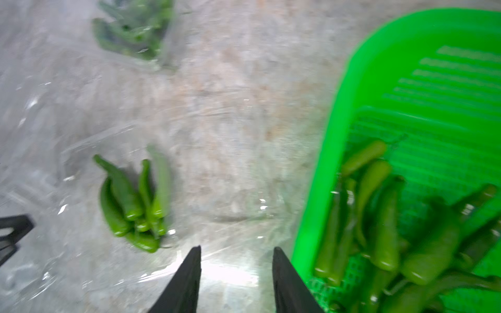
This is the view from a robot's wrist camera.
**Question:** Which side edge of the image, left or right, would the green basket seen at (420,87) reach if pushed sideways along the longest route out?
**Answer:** Left.

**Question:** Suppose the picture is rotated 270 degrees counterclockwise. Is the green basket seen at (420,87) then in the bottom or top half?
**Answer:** Bottom.

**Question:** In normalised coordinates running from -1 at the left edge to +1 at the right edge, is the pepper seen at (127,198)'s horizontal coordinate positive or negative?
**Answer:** Negative.

